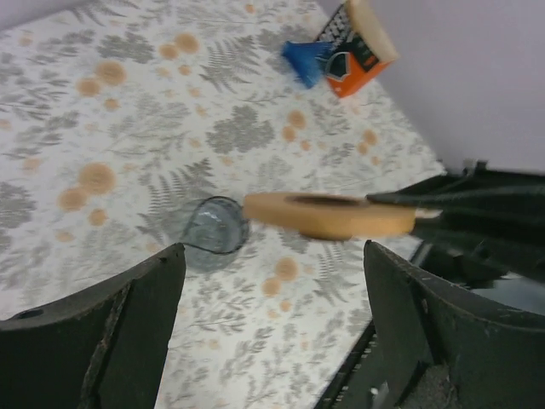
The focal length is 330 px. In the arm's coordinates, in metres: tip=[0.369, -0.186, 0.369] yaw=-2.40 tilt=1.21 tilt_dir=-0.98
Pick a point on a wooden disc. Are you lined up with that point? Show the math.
Wooden disc: at (320, 216)
Going straight down, the gripper lands at: (177, 293)
Offset right in the image ~ 0.036 m
Offset up in the image ~ 0.025 m
Image right, in the arm's axes = (cos(yaw), sin(yaw)) = (cos(-2.40), sin(-2.40)) = (-0.737, -0.675)
Image up, in the arm's axes = (-sin(yaw), cos(yaw)) = (0.675, -0.737)
Move = offset right * image right + offset up * image up = 0.036 * (-0.737, -0.675) + 0.025 * (0.675, -0.737) = (-0.010, -0.043) m
Target = tip + move = (0.369, -0.186) + (-0.010, -0.043) = (0.359, -0.229) m
Distance to move = sqrt((-0.010)**2 + (-0.043)**2) = 0.044 m
Lined up (within 0.02 m)? 0.044 >= 0.02, so no
